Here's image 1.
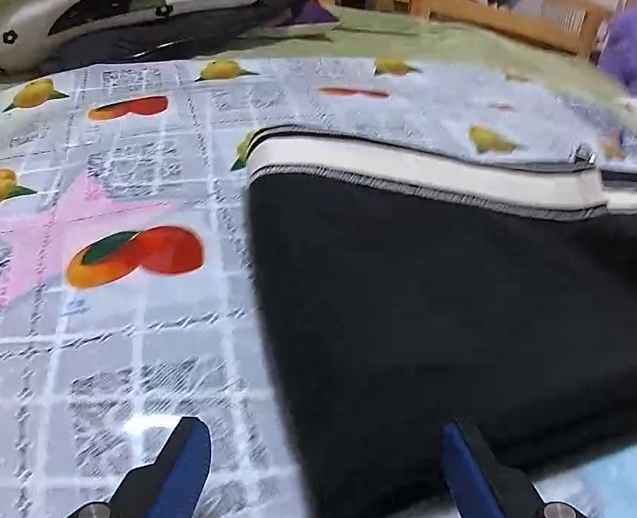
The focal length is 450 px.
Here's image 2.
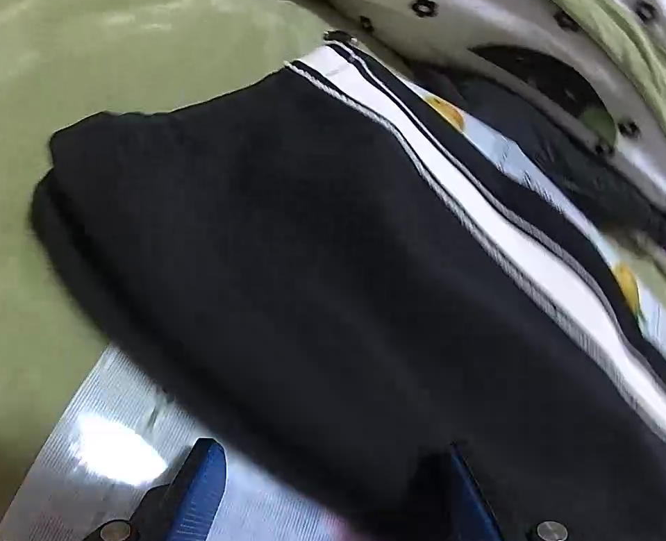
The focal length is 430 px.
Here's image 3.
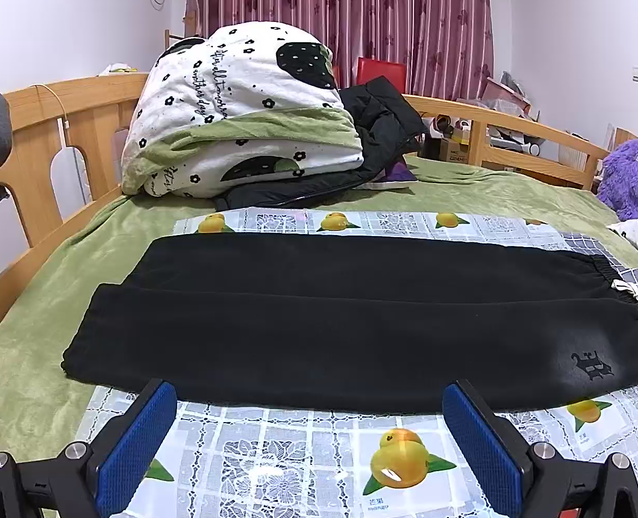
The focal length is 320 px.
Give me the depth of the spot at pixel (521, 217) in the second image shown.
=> 22.0 cm
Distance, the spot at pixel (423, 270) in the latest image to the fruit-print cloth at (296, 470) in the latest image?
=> 35.7 cm
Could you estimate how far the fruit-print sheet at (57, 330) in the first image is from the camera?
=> 19.9 cm
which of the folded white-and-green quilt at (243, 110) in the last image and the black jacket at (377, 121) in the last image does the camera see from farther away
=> the black jacket
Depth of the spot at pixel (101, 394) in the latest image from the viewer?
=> 27.5 cm
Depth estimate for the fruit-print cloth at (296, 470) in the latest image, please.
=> 22.8 cm
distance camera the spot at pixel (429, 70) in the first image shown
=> 63.7 cm
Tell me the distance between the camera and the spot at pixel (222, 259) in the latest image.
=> 50.3 cm
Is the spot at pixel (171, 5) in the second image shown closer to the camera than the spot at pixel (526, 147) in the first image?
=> yes
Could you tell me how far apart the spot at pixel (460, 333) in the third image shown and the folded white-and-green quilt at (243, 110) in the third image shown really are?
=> 61.8 cm
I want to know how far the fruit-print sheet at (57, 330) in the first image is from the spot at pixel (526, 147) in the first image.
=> 49.4 cm
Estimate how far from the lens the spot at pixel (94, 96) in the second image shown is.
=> 18.4 cm
